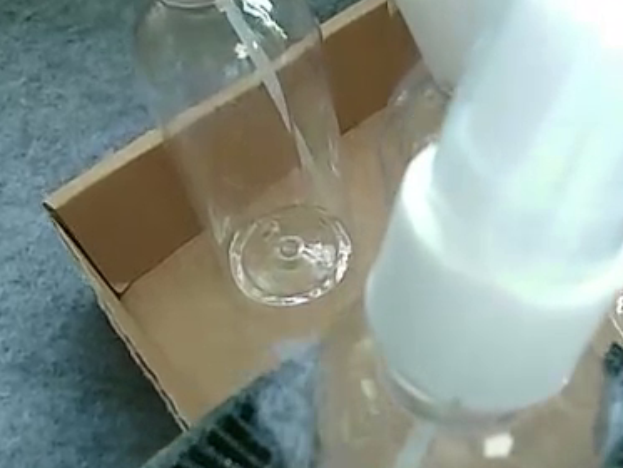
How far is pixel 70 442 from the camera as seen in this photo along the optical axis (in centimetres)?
20.9

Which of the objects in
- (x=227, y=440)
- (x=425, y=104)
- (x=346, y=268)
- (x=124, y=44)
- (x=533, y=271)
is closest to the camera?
(x=533, y=271)

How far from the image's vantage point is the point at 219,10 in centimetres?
15.6

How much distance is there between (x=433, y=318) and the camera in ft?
0.27

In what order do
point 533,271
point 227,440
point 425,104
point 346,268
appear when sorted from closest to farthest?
point 533,271 < point 227,440 < point 425,104 < point 346,268

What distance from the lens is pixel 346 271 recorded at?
0.733 feet

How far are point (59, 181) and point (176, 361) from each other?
0.293ft

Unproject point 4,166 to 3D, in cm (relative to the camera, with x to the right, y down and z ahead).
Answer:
(-10.8, -2.4, 27.5)

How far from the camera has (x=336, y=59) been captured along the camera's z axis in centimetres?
23.4

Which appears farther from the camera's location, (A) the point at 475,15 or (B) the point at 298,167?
(B) the point at 298,167

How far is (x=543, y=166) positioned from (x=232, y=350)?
0.513 ft

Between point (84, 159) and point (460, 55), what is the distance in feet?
0.61

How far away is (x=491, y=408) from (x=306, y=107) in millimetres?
100

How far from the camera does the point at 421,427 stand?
9.8cm

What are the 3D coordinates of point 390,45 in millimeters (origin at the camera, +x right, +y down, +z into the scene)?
(26, -61, 246)

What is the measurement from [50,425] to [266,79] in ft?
0.38

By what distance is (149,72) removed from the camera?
0.17 m

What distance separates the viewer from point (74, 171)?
0.27 m

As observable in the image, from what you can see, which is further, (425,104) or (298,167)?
(298,167)

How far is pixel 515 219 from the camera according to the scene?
73mm

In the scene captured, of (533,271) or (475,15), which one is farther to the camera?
(475,15)

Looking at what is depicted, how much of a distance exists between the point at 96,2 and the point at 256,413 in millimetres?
257

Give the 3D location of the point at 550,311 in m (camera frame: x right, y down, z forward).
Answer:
(0.025, 0.008, 0.078)
